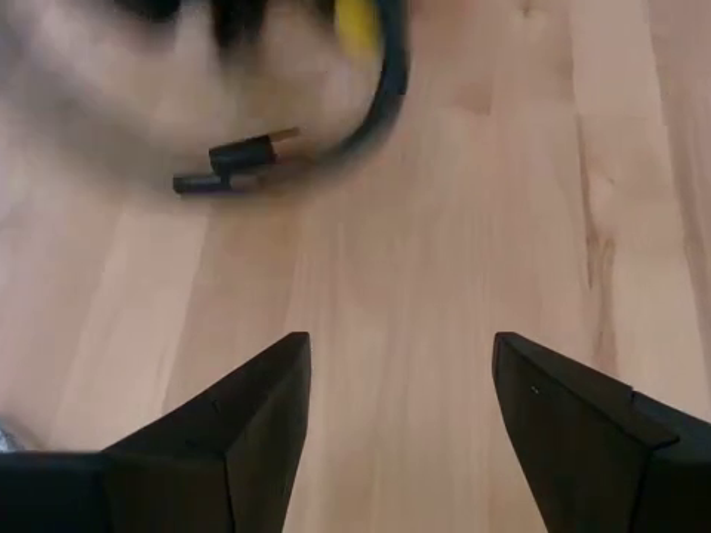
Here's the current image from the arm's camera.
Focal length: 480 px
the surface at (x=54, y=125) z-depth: 281 millimeters.
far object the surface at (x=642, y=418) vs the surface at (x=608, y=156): The surface at (x=608, y=156).
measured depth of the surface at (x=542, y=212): 244 millimeters.
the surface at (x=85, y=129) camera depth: 279 millimeters.
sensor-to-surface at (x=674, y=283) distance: 226 millimeters.
